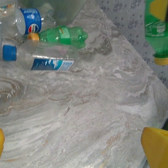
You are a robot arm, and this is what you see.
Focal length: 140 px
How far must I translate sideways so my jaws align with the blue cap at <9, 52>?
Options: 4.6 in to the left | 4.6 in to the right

4.6 in to the left

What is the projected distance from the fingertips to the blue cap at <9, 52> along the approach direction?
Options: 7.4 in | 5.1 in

7.4 in

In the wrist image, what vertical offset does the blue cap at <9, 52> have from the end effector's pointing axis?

0.5 in up

